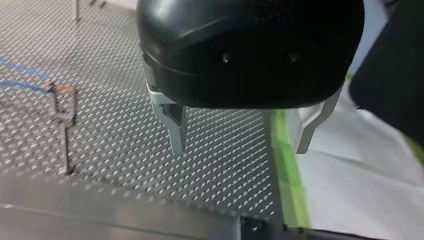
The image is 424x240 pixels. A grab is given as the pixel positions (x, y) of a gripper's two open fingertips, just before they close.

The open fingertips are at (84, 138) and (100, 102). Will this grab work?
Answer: No

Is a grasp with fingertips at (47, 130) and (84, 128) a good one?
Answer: Yes

